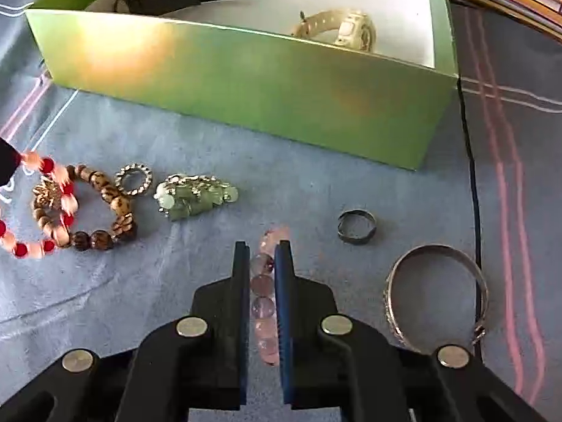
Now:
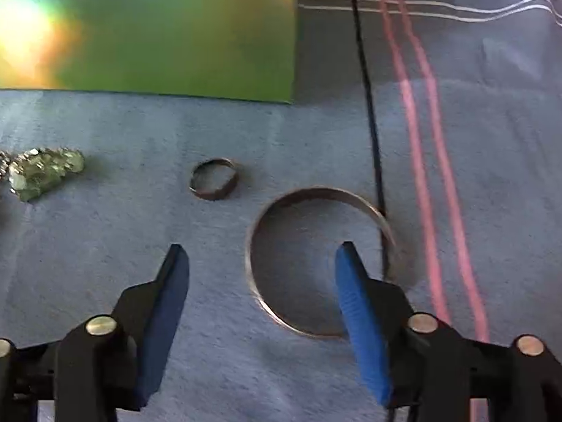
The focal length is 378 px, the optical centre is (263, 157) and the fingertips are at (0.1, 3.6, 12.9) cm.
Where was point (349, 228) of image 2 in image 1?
[457, 280]
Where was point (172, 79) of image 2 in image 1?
[311, 131]
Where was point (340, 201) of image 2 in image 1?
[452, 258]
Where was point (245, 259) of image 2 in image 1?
[385, 300]
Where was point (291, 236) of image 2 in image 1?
[416, 281]
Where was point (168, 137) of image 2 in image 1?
[312, 183]
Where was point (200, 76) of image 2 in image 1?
[338, 134]
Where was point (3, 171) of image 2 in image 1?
[145, 186]
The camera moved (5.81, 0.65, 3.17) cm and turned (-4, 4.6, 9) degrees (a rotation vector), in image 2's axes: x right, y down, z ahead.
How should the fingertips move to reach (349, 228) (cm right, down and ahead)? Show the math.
Same point in image 1: (457, 280)
Lens distortion: too large to triangulate
Depth by eye ≈ 14.8 cm
Right of the camera ≈ 3.5 cm
Down from the camera ≈ 2.9 cm
From the fingertips = (right, down, depth) − fingertips = (3.5, 2.9, 14.8) − (0.1, 3.6, 12.9) = (3.4, -0.7, 1.9) cm
Between the fingers? no
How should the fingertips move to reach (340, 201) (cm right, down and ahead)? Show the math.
Same point in image 1: (452, 258)
Lens distortion: too large to triangulate
Depth by eye ≈ 15.5 cm
Right of the camera = (x − centre x) × depth ÷ focal length = (340 − 263) × 15.5 ÷ 378 = 3.2 cm
Down from the camera = (y − centre y) × depth ÷ focal length = (201 − 157) × 15.5 ÷ 378 = 1.8 cm
From the fingertips = (right, down, depth) − fingertips = (3.2, 1.8, 15.5) − (0.1, 3.6, 12.9) = (3.1, -1.8, 2.6) cm
Between the fingers? no
